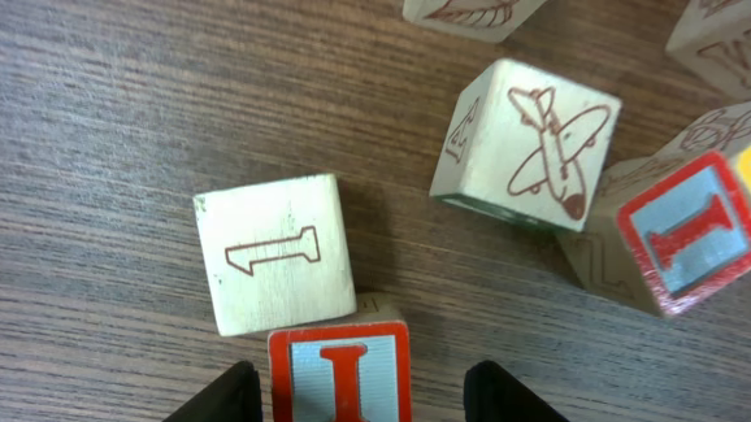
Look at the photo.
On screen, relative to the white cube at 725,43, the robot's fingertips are lower.
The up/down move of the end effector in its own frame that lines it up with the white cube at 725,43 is 6.9 cm up.
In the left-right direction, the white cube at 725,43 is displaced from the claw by 9.3 cm right.
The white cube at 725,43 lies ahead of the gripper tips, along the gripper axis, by 4.9 cm.
